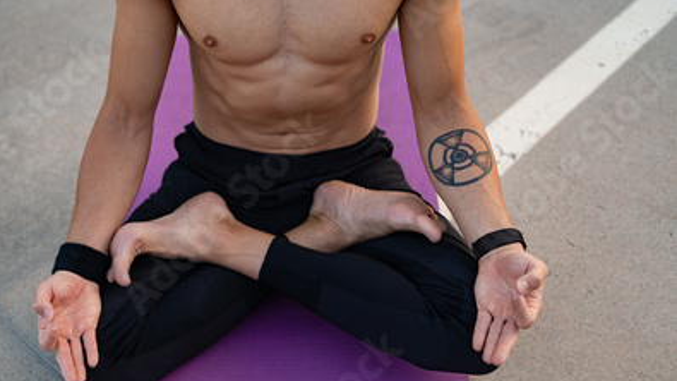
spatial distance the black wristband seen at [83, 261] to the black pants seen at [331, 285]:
0.36 m
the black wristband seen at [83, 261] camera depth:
1.68 m
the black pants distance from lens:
1.68 m
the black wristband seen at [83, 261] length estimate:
0.07 m
